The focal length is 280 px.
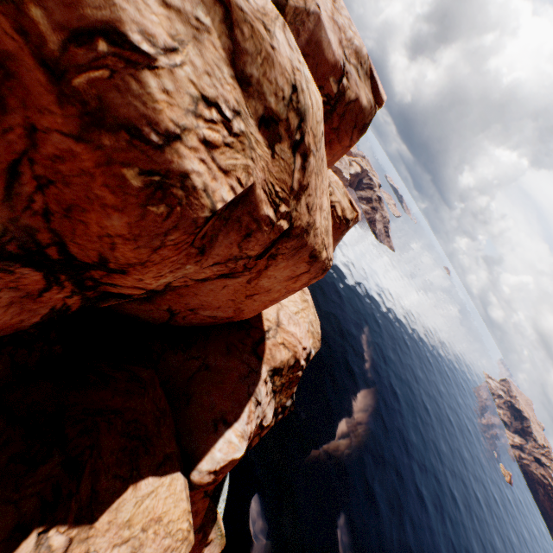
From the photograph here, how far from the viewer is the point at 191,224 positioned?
615cm

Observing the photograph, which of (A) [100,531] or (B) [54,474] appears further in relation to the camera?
(A) [100,531]

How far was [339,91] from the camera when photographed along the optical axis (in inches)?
558

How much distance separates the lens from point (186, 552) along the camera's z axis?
12047mm

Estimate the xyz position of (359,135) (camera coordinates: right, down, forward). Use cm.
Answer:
(523, -887, 1736)

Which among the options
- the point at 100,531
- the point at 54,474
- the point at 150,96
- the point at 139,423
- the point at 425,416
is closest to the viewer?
the point at 150,96

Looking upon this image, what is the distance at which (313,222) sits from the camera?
12008mm

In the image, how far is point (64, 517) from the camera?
764cm

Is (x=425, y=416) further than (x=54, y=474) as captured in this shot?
Yes

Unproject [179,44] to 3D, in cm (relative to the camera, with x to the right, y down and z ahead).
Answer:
(-193, -461, 549)

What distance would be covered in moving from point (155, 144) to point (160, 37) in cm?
190

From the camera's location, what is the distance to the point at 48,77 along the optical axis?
13.7ft

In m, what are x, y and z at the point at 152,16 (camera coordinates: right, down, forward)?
(-2.23, -4.67, 4.98)

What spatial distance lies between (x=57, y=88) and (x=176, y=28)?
271 centimetres

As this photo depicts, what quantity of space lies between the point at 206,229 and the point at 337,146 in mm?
12993

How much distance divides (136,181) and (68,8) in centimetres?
251

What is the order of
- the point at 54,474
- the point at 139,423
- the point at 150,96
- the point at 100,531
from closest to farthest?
1. the point at 150,96
2. the point at 54,474
3. the point at 100,531
4. the point at 139,423

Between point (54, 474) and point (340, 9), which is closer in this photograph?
point (54, 474)

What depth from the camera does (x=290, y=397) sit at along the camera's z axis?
2072 cm

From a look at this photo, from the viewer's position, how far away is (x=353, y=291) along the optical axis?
77500 mm

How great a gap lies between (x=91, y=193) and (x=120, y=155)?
86 centimetres

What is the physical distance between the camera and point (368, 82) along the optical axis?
54.0 feet

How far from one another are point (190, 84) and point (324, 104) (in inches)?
411
